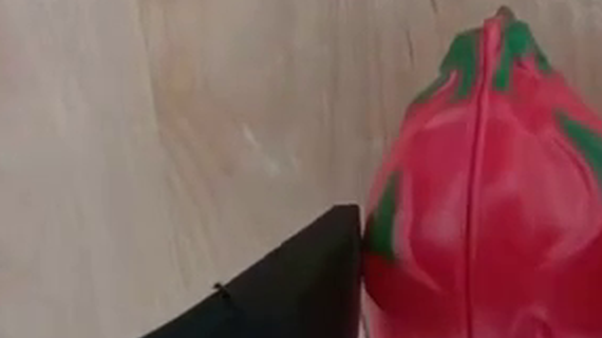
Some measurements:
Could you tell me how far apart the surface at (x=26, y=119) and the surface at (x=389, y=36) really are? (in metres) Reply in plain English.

The distance from the surface at (x=26, y=119) to the surface at (x=389, y=36) is 0.078 metres.

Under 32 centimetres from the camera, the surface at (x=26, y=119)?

yes

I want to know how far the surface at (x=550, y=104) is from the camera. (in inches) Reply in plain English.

From where the picture was taken, the surface at (x=550, y=104) is about 3.7 inches away.

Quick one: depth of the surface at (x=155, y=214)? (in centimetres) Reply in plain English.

From where the picture was taken, the surface at (x=155, y=214) is about 15.2 centimetres away.

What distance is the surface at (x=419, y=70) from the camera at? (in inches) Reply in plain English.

The distance between the lens and the surface at (x=419, y=70) is 5.1 inches.

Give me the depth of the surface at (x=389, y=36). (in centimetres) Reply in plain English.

The surface at (x=389, y=36) is at a depth of 12.9 centimetres.

